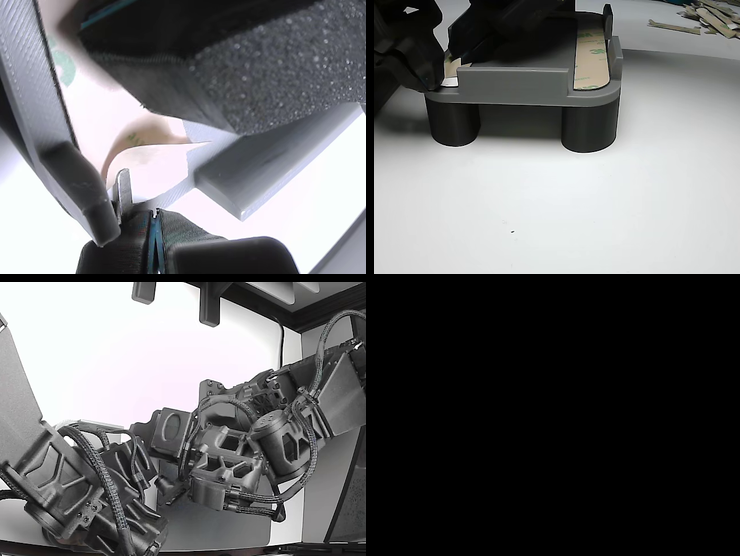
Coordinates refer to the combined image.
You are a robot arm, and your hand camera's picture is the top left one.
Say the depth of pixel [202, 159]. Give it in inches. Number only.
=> 5.1
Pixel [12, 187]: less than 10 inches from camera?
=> yep
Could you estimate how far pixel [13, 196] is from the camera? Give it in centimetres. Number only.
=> 14.9
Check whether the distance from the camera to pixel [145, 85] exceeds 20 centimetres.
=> nope
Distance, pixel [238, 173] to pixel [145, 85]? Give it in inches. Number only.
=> 2.6
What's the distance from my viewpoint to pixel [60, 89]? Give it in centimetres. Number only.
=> 8.2
